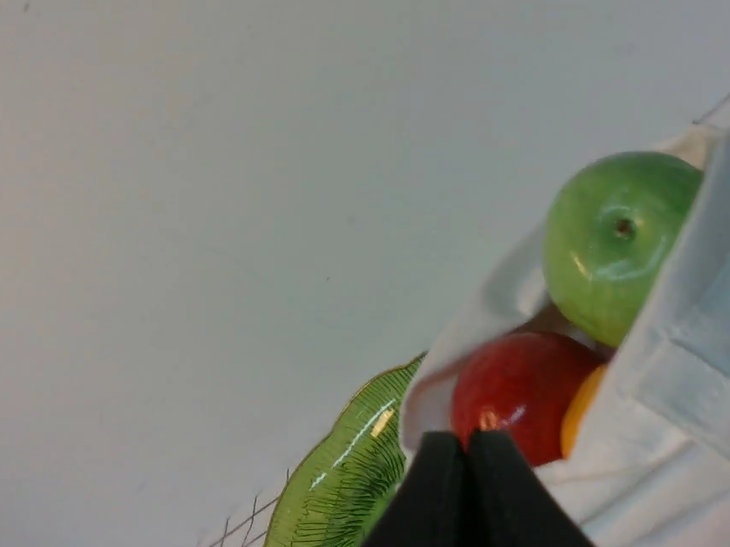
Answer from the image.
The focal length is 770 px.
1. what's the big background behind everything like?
a plain, pale grey surface
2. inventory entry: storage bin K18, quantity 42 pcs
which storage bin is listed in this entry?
the storage bin listed is K18.
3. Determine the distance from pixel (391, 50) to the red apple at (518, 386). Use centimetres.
~28.0 centimeters
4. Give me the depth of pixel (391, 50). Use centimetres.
~53.1 centimeters
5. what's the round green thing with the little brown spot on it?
a green apple, it looks like
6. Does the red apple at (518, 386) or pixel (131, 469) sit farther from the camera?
pixel (131, 469)
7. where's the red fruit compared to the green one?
the red fruit is just below the green one, inside the white cloth-like holder.
